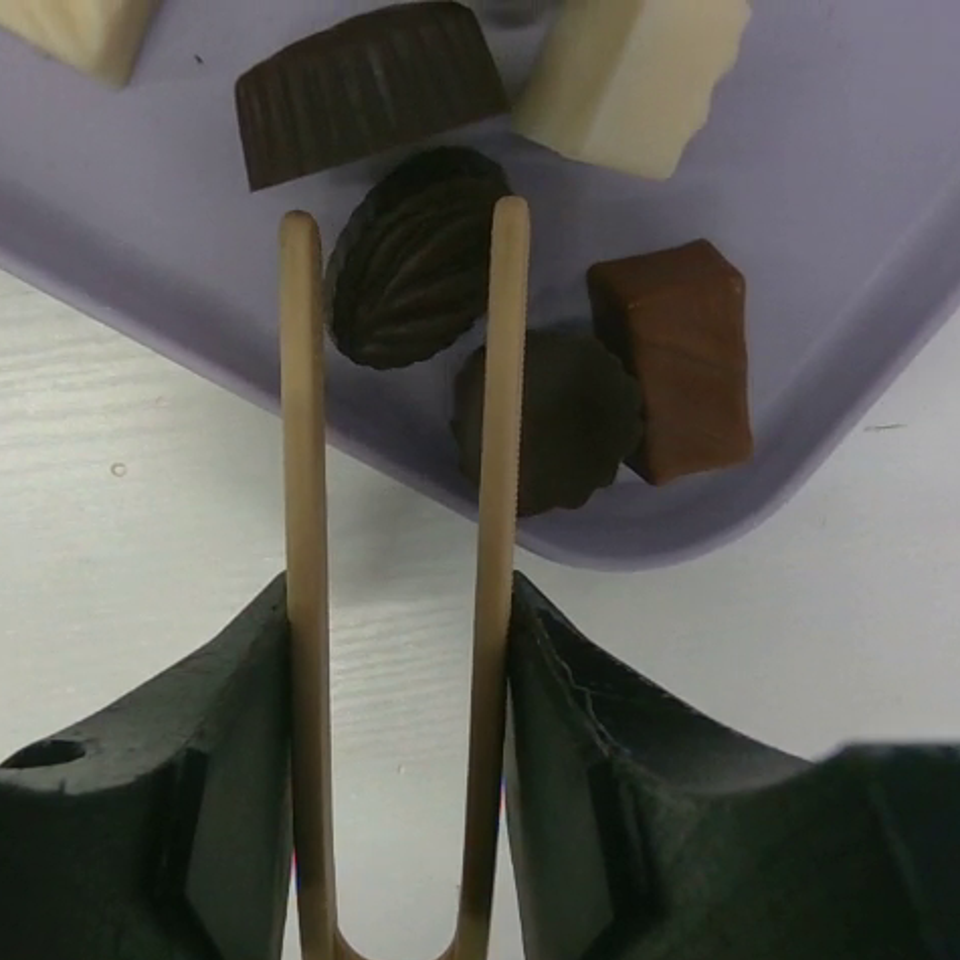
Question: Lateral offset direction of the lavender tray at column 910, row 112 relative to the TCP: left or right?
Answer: Right.

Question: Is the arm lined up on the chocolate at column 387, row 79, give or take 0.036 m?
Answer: No.

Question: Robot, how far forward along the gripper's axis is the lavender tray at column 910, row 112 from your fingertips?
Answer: About 4.8 cm.

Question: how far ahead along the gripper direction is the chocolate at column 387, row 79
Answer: About 2.6 cm.

